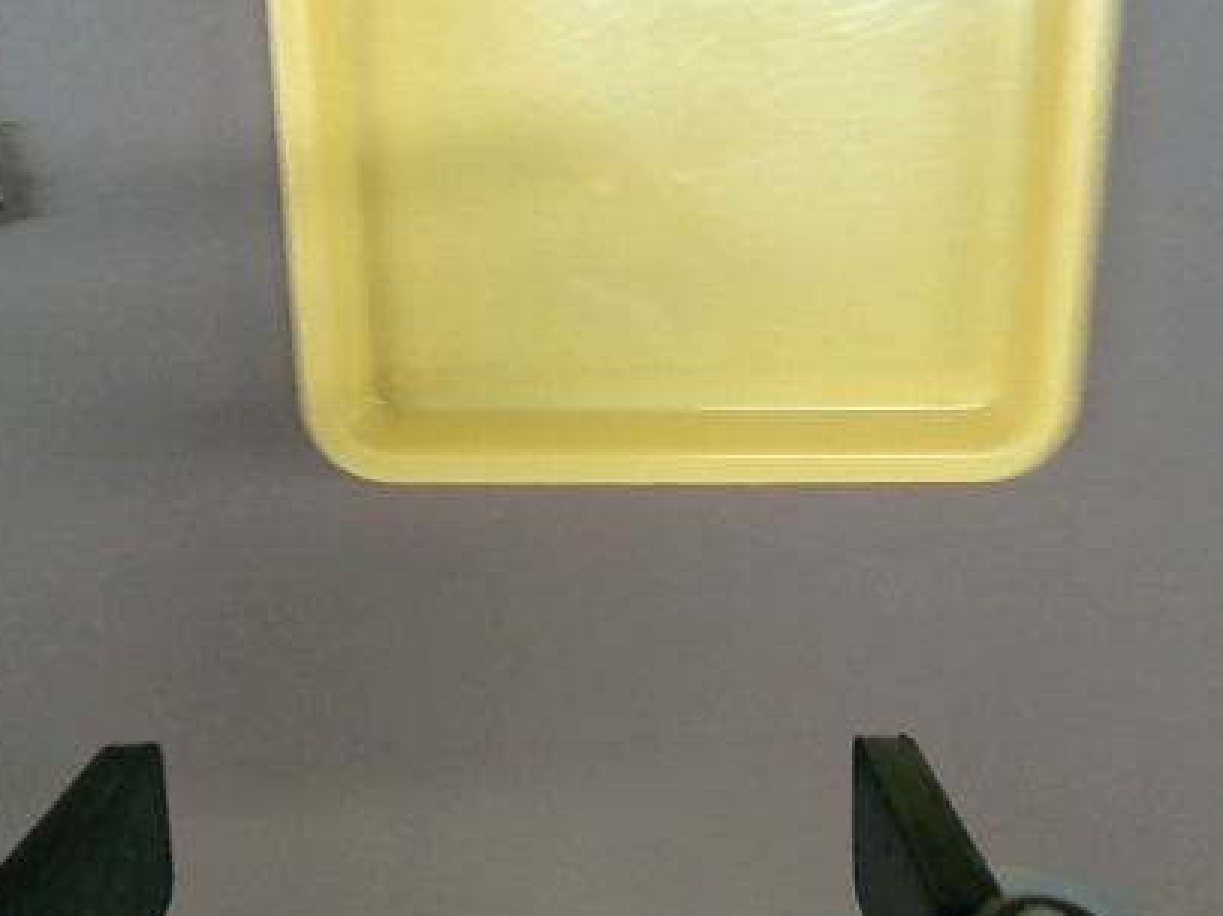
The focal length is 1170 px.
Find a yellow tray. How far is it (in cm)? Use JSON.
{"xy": [688, 161], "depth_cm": 49.8}
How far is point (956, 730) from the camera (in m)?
0.568
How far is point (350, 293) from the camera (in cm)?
51.1
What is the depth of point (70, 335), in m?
0.533
